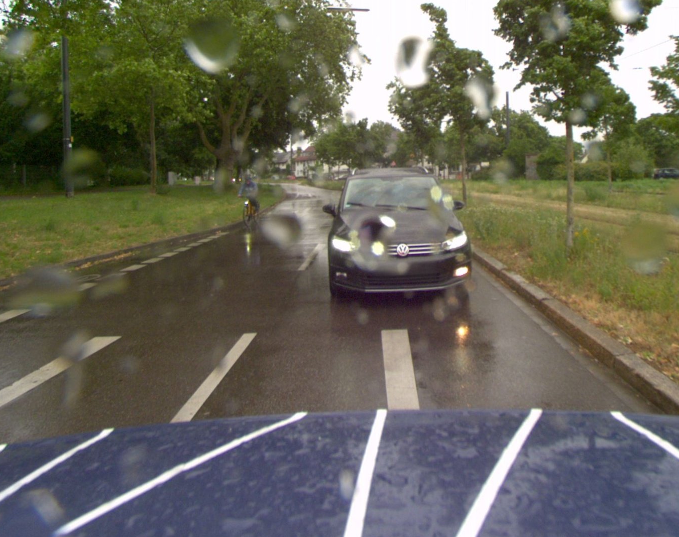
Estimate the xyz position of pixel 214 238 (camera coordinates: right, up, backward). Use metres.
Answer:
(-3.51, 0.93, -13.62)

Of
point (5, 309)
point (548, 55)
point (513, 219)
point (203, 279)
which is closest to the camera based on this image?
point (548, 55)

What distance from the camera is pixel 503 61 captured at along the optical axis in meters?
7.07

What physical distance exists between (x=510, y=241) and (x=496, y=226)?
1.74 feet

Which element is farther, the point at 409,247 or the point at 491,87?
the point at 491,87

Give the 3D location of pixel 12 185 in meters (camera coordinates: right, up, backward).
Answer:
(-16.28, 4.34, -24.37)

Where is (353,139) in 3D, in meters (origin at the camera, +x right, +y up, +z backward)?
(1.43, 11.52, -39.60)

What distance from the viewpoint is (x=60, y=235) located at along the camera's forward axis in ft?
37.4

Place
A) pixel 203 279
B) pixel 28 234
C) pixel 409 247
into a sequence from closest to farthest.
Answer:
pixel 409 247, pixel 203 279, pixel 28 234

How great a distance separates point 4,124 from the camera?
2269 centimetres

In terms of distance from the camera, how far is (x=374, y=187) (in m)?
6.63

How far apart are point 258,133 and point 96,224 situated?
88.3 ft

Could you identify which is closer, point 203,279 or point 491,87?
point 203,279

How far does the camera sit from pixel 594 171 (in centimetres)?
3880

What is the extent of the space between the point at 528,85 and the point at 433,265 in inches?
138

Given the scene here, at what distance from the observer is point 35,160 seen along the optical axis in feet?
85.6

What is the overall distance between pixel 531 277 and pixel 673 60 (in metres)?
16.0

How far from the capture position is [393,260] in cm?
518

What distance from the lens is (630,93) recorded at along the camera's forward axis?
67.3 ft

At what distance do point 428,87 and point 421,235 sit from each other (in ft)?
30.1

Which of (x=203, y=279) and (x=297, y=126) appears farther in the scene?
(x=297, y=126)

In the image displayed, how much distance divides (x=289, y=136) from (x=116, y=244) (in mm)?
28986

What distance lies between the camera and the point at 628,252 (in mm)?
7152
